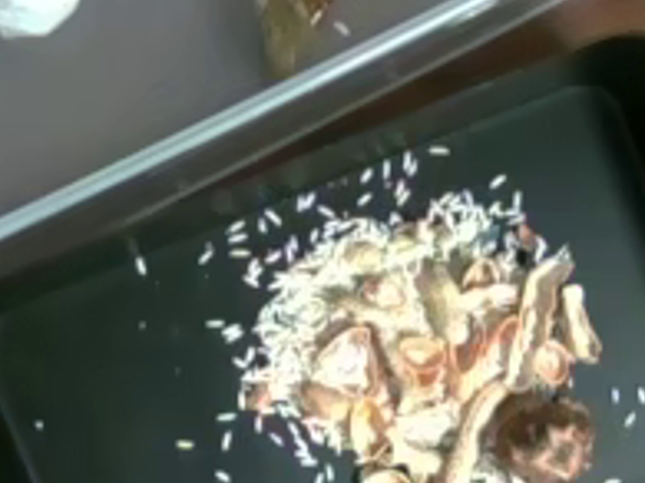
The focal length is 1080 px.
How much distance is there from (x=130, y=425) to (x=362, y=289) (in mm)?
97

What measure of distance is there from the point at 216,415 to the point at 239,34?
0.448 ft

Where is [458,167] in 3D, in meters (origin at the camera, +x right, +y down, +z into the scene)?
(0.048, -0.026, 0.401)

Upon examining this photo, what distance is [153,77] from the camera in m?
0.39

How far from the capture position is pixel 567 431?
14.68 inches

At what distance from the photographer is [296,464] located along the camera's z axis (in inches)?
15.26

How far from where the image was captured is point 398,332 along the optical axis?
387mm

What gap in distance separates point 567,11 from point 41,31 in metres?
0.19

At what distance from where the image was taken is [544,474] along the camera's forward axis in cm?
37.4

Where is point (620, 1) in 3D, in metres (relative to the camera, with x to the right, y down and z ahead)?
(0.108, -0.087, 0.413)

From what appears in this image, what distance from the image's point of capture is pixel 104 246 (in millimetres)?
382

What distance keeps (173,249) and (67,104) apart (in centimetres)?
6.3

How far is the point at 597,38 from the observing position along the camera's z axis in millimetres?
411

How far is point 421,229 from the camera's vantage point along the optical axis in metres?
0.40

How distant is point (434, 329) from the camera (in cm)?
38.9

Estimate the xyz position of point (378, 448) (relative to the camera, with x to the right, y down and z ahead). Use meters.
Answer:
(0.020, 0.075, 0.387)

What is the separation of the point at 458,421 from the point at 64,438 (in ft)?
0.47

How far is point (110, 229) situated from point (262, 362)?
0.07 m
